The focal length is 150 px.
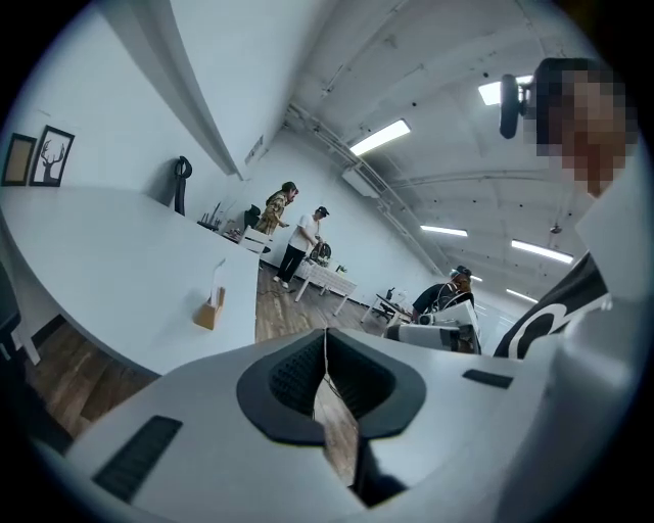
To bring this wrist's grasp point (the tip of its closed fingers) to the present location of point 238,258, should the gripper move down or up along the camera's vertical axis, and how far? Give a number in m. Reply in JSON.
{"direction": "up", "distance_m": 0.054}

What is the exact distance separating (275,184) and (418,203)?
12.175 ft

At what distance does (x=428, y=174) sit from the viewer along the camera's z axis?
246.4cm

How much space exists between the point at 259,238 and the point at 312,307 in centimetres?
162.9

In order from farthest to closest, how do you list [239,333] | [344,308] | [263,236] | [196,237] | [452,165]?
[344,308]
[452,165]
[263,236]
[196,237]
[239,333]

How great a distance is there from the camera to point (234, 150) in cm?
144.2

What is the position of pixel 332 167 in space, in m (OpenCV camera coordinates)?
(0.172, -2.192, 3.351)

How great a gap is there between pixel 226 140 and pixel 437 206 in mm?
4500

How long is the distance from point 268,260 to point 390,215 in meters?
3.232

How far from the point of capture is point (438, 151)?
1860 mm

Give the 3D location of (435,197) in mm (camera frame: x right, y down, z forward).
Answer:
(2668, -1487, 3123)

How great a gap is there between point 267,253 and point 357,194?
2.678 m

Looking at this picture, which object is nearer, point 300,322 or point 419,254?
point 300,322

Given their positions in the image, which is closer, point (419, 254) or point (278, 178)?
point (278, 178)

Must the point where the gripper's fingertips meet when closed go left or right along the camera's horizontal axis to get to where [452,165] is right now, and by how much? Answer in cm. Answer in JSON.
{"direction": "right", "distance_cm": 214.0}

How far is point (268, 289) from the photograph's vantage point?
2.388 m

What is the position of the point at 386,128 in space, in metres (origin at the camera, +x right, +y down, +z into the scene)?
(0.777, -1.660, 1.530)

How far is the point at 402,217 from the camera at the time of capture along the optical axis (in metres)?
4.274

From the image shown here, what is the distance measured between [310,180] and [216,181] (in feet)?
6.630

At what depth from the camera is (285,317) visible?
192.1 cm

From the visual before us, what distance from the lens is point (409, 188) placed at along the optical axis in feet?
11.059

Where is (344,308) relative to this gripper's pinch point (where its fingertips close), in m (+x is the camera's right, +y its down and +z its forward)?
(0.466, 1.168, 3.529)

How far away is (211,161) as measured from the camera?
1326mm

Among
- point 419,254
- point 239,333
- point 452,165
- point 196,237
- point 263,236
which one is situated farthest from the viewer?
point 419,254

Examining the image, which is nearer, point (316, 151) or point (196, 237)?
point (196, 237)

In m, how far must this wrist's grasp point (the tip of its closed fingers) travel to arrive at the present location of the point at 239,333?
0.330

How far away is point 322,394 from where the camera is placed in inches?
48.04
